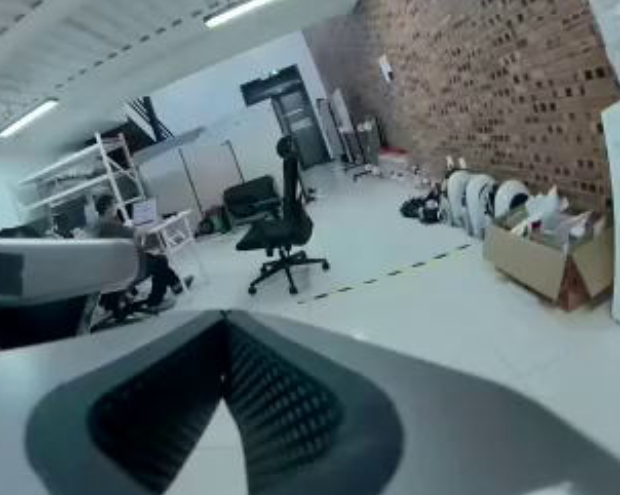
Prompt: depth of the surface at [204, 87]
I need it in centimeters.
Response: It's 488.8 cm away.

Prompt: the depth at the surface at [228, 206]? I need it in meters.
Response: Looks like 4.457 m.

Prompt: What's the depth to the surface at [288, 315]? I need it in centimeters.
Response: The surface at [288, 315] sits about 212.4 cm away.

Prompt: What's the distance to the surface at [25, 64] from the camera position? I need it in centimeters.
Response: It's roughly 200.7 cm from the lens.

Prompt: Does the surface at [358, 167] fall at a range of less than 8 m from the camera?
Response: Yes.

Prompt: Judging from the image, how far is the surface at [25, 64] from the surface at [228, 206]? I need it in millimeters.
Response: Straight line: 3303 mm.

